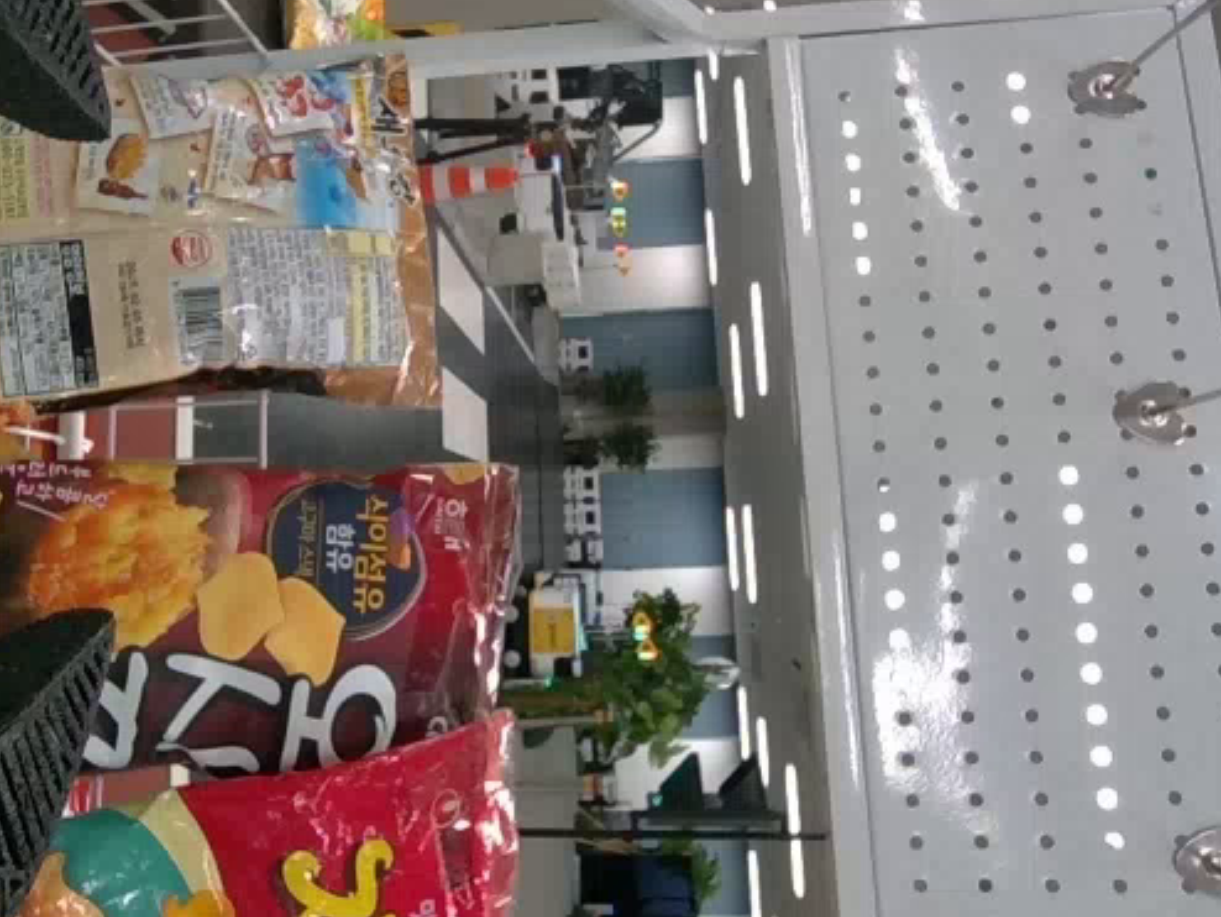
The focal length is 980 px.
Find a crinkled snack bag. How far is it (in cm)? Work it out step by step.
Position in the image: (312, 616)
Opposite edges: (195, 764), (209, 466)
Size in pixels = sqrt((209 - 195)^2 + (764 - 466)^2) = 298 px
Physical size: about 11.5 cm
Distance from the camera = focal length * physical size / size in pixels = 980 * 11.5 / 298 = 37.8 cm
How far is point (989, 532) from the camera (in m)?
0.429
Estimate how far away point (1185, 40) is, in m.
0.484
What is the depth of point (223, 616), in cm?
37.8
